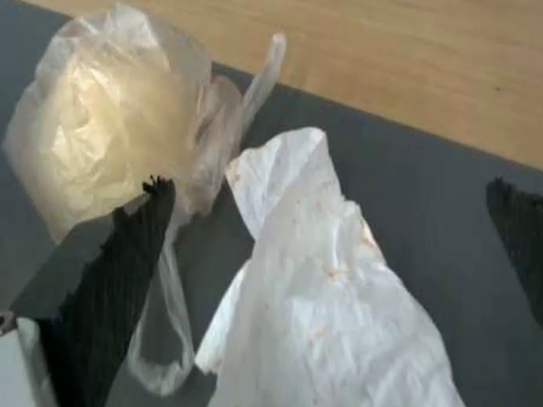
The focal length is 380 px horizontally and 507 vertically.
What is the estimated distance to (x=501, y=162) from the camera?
21.5 cm

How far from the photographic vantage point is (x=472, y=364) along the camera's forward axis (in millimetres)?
158

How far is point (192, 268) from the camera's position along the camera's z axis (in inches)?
6.78

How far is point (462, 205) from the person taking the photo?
19.9cm

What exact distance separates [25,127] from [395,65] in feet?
0.719

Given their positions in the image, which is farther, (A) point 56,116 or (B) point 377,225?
(B) point 377,225

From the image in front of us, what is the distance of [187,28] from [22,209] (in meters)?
0.149

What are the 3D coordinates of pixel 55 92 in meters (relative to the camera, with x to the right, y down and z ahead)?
(-0.086, -0.034, 0.161)

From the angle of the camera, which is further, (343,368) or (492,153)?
(492,153)

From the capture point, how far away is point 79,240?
0.092 m

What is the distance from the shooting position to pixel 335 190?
0.178 m

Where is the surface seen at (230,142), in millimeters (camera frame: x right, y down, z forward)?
(-19, -22, 182)

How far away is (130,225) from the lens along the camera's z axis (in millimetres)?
100

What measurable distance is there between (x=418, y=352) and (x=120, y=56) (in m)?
0.144

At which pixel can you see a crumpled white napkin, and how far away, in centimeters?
(326, 321), 14.4 centimeters

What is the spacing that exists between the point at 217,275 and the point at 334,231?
0.053 meters

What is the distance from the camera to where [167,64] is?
0.531 feet

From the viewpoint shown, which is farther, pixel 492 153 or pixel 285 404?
pixel 492 153
